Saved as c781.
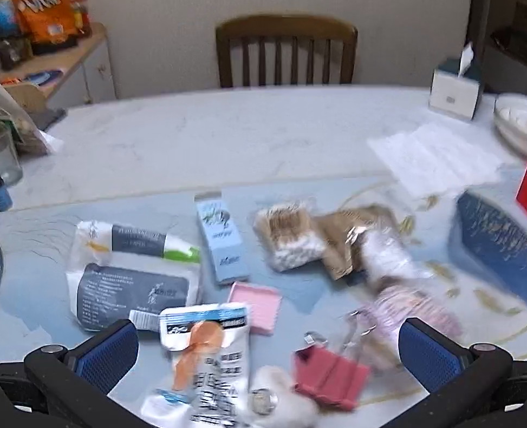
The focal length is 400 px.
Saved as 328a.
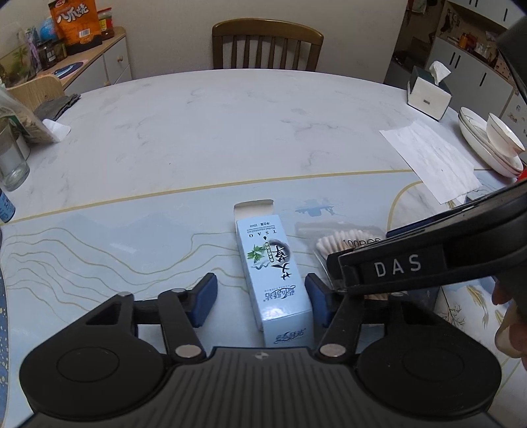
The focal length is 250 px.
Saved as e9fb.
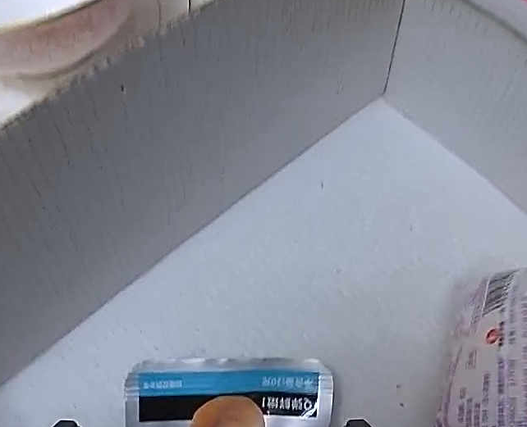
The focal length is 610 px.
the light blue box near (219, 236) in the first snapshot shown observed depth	365 millimetres.
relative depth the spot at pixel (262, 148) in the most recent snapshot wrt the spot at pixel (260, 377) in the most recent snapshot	49 millimetres.
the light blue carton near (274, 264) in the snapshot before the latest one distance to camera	146 millimetres.
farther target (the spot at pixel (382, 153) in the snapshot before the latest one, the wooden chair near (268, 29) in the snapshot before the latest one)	The wooden chair near (268, 29) in the snapshot before the latest one.
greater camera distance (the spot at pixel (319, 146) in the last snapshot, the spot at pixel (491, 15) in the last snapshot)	The spot at pixel (319, 146) in the last snapshot.
